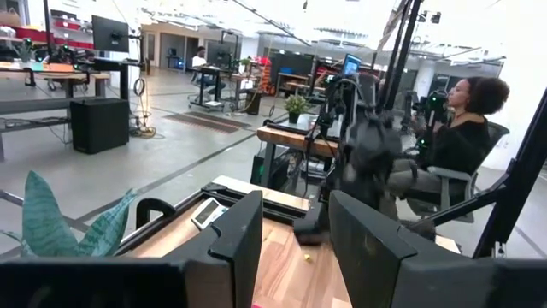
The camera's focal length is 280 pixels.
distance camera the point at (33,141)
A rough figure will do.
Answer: 326 cm
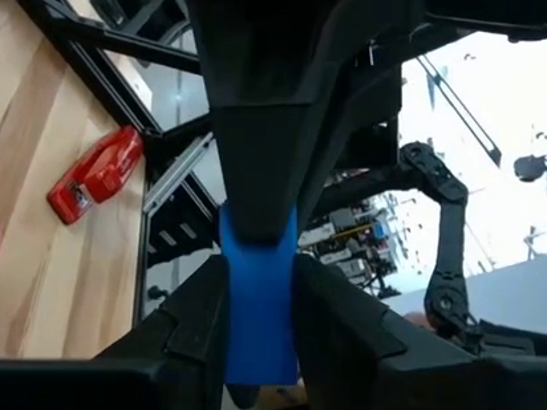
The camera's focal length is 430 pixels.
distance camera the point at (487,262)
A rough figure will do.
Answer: 411 cm
